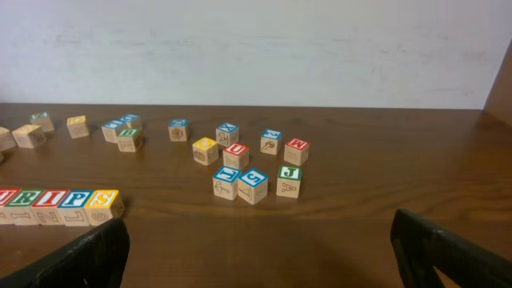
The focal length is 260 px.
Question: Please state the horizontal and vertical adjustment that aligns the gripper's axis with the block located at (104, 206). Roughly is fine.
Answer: 0.17 metres left, then 0.12 metres down.

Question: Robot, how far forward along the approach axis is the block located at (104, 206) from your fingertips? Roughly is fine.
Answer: 0.16 metres.

